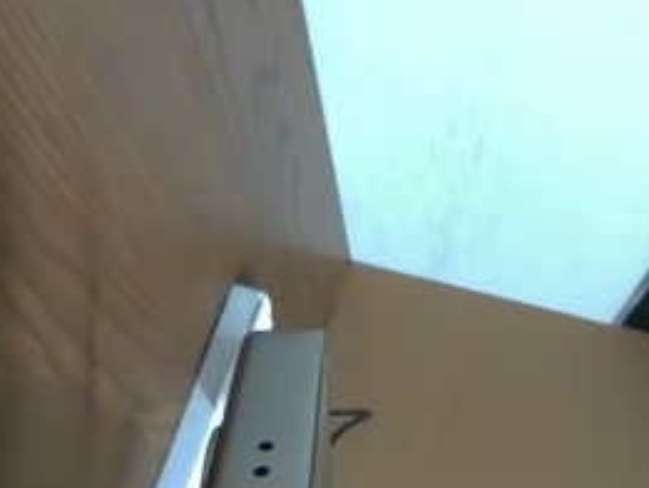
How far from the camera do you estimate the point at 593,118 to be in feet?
2.196

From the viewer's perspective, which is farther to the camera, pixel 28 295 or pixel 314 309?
pixel 314 309

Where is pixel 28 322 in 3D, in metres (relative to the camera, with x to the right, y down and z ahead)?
(-0.139, 0.037, 0.379)

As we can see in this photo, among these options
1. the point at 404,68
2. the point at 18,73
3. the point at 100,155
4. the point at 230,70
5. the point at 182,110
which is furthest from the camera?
the point at 404,68

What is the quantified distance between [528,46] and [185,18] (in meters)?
0.280

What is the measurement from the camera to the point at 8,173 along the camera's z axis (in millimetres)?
337

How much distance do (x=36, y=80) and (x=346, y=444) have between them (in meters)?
0.740

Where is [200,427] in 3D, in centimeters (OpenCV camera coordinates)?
(-9.5, 14.0, 61.2)

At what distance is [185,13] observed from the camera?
45.5 centimetres

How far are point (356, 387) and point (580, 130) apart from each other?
0.475 metres

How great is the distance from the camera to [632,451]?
0.942m

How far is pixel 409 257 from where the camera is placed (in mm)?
1054

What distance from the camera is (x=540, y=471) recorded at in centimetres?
94.4

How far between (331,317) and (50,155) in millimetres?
750

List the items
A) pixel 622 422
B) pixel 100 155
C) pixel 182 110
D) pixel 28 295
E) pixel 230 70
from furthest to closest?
pixel 622 422 → pixel 230 70 → pixel 182 110 → pixel 100 155 → pixel 28 295

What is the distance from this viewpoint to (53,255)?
384mm

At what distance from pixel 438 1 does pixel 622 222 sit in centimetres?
33.6

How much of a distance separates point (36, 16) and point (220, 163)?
240 mm

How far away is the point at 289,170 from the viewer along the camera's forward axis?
0.730m

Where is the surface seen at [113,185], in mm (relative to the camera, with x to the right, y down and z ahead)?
(-110, -30, 424)

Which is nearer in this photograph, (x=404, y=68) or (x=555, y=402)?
(x=404, y=68)

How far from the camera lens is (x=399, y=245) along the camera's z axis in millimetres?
1033

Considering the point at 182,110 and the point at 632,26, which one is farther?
the point at 632,26
